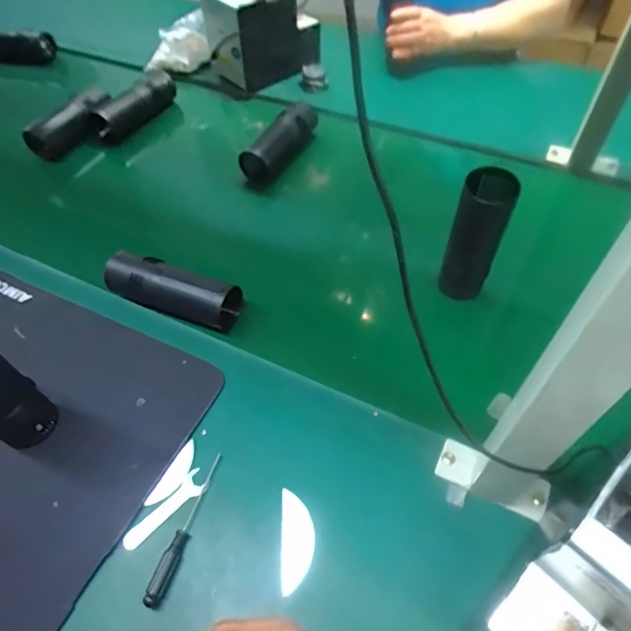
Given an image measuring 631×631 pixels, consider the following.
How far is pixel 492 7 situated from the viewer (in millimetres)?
995

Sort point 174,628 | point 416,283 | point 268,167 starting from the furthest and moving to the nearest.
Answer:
1. point 416,283
2. point 268,167
3. point 174,628

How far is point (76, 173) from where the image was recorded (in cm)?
96.5

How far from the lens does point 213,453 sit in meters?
0.461

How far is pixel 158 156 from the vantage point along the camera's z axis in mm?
1116

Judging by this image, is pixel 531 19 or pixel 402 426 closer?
pixel 402 426

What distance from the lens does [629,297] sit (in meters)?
0.208

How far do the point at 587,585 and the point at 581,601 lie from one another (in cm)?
1.2

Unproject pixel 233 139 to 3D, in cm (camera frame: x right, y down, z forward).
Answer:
(-23.7, -51.0, 135.6)

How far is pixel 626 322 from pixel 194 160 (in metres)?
1.230

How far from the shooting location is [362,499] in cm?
44.6

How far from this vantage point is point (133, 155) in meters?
1.027

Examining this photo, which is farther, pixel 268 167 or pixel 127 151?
pixel 127 151

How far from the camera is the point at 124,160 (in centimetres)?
101.5

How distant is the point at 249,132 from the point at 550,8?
697 mm

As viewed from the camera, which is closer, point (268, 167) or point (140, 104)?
point (268, 167)

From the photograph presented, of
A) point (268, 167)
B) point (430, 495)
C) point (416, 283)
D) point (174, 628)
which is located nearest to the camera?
point (174, 628)

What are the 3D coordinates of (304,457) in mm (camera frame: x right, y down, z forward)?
(-11, 142, 467)

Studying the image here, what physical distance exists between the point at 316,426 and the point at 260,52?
865mm

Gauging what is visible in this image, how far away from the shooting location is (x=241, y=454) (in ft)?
1.523

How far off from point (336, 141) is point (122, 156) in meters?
0.460

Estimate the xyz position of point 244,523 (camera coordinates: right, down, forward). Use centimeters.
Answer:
(-6.4, 18.9, 42.4)

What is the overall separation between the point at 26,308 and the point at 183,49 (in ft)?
3.157
